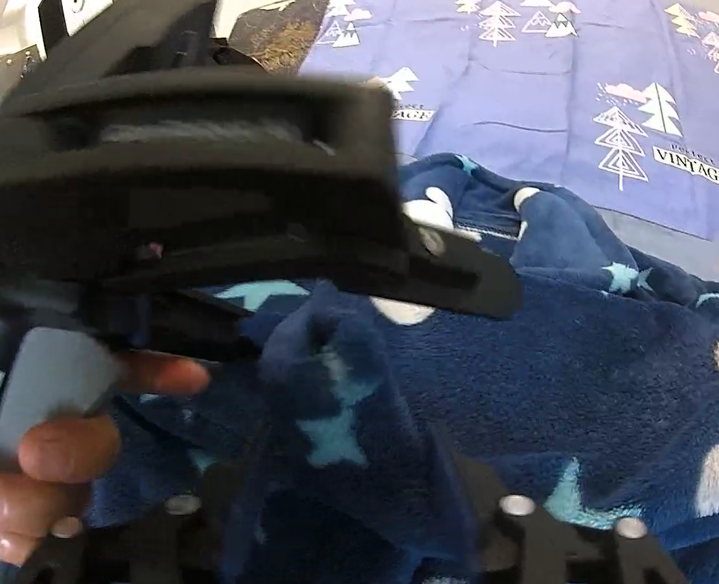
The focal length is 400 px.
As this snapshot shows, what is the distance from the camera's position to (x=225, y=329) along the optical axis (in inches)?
5.33

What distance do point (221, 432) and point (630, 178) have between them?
65.8cm

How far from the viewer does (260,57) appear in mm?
1135

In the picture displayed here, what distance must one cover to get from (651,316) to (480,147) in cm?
53.8

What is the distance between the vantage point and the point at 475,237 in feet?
0.925

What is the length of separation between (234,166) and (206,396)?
13.0 cm

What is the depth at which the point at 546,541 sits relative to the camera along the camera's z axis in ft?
0.191

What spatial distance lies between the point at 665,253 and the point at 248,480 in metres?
0.516

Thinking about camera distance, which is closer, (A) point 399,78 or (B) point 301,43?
(A) point 399,78

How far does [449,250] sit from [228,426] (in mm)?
113

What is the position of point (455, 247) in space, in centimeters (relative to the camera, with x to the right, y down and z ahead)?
(2.2, -1.1, 9.2)

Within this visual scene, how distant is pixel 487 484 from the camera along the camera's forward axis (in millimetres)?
81

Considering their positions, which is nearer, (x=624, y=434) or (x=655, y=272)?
(x=624, y=434)

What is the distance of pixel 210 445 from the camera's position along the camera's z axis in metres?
0.146

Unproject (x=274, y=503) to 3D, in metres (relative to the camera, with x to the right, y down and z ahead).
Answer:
(-0.030, 0.074, 0.123)

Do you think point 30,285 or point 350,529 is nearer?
point 30,285

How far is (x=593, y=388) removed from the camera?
12.7 cm

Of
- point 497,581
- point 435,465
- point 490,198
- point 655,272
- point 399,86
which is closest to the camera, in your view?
point 497,581

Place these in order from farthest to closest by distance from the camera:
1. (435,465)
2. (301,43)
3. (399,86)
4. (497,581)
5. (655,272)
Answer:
(301,43) → (399,86) → (655,272) → (435,465) → (497,581)

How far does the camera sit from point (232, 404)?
0.502 feet

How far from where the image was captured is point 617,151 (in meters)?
0.540

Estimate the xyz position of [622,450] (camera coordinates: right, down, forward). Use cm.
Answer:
(9.2, 5.2, 10.8)

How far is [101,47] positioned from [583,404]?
0.183 meters
